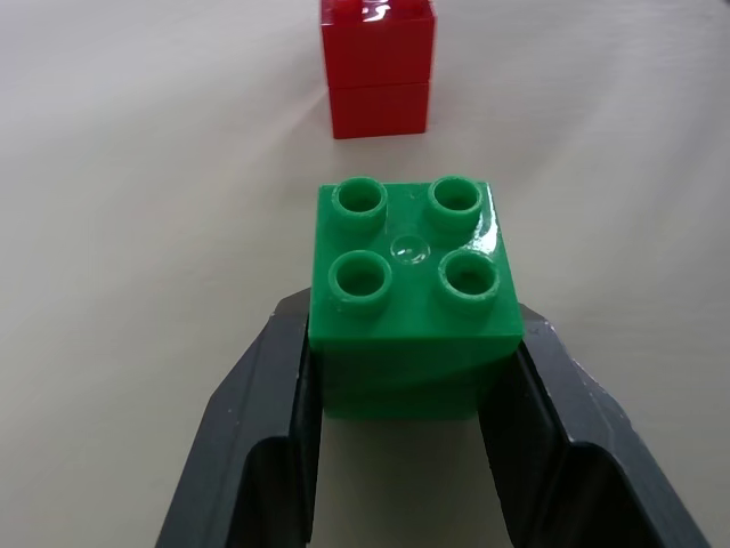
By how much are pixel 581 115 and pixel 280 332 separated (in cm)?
13.0

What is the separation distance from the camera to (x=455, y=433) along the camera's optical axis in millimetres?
77

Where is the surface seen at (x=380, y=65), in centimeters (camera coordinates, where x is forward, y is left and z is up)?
(13.1, -0.4, 6.2)

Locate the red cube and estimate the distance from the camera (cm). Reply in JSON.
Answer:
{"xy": [379, 69], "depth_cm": 13.2}

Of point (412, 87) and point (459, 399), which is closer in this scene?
point (459, 399)

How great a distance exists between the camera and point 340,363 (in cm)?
7.2

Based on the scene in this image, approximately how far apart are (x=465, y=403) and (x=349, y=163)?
0.089m

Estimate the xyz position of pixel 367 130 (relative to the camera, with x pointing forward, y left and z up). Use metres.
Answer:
(0.150, -0.001, 0.048)

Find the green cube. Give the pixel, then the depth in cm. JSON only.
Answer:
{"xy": [412, 292], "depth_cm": 7.0}

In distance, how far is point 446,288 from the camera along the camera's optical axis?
6.6 centimetres

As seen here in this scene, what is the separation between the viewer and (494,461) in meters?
0.076

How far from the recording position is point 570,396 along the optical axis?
0.202ft

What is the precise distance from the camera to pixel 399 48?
0.417 ft

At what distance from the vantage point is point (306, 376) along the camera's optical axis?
65 mm

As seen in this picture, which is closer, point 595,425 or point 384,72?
point 595,425

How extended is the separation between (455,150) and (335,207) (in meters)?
0.080

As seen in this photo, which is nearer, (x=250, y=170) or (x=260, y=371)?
(x=260, y=371)

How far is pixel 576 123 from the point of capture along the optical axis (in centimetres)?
14.6
